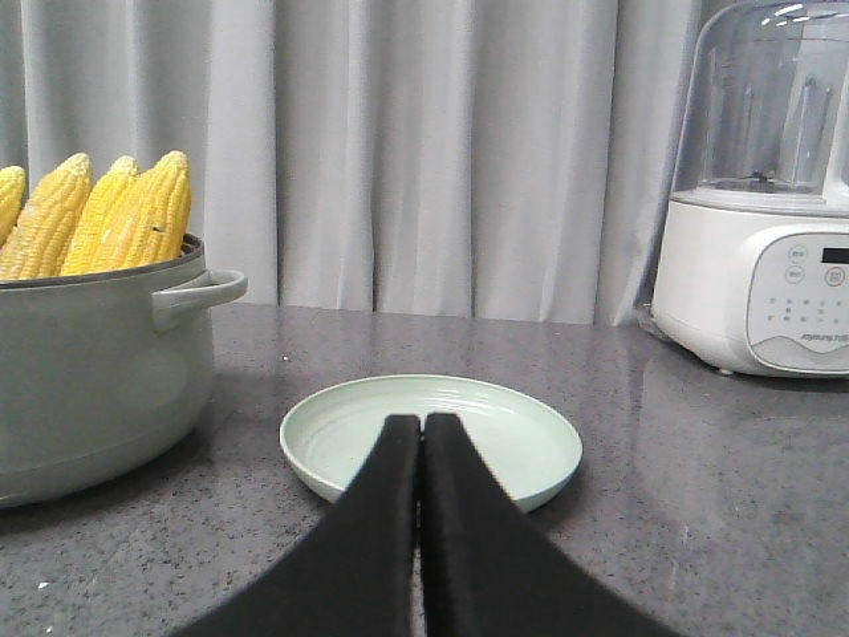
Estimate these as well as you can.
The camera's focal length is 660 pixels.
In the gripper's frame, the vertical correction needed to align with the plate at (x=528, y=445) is 0.184 metres down.
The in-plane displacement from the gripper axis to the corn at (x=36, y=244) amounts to 0.266 metres left and 0.062 metres down.
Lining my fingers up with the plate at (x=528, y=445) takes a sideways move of 0.074 metres right.
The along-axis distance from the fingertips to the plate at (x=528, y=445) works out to 0.281 metres.
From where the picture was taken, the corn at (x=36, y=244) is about 0.466 metres away.
